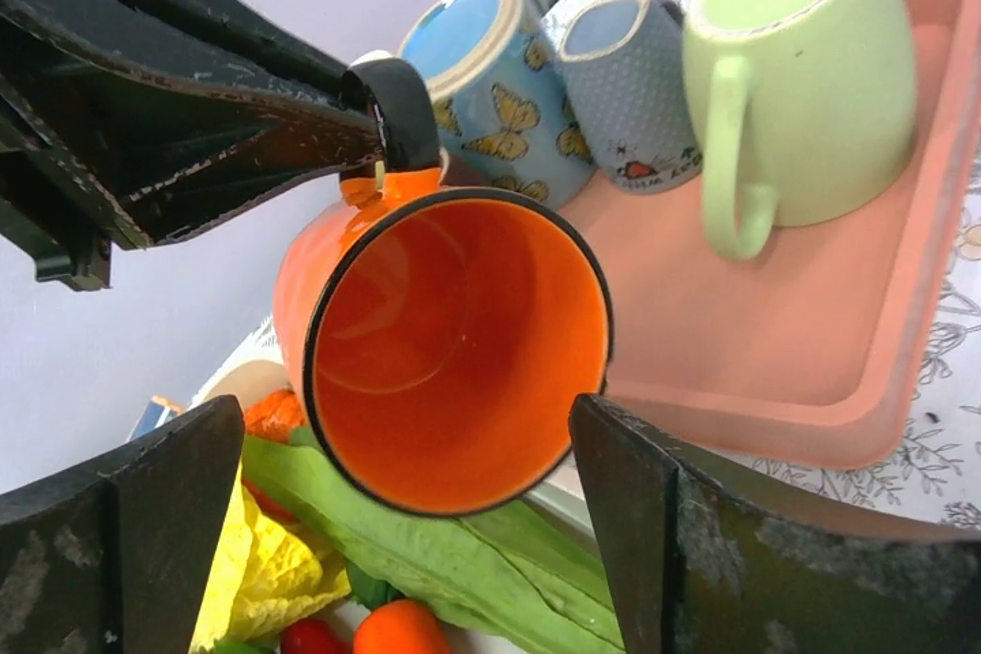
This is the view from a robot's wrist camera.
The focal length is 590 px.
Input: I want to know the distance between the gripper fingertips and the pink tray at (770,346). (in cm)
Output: 18.9 cm
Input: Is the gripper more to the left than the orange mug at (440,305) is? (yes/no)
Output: yes
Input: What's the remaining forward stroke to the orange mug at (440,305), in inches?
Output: 2.4 in
